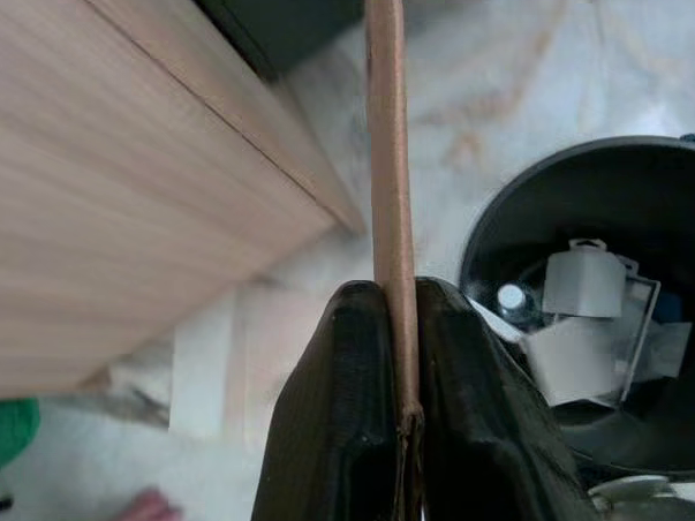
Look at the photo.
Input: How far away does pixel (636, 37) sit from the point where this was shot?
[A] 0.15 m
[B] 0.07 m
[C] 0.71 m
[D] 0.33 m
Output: C
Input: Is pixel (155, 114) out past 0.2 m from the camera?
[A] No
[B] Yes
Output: B
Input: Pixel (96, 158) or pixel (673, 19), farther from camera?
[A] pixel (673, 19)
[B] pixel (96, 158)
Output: A
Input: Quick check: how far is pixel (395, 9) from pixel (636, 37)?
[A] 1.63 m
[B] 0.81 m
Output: B
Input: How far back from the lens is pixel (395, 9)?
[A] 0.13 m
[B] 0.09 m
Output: B
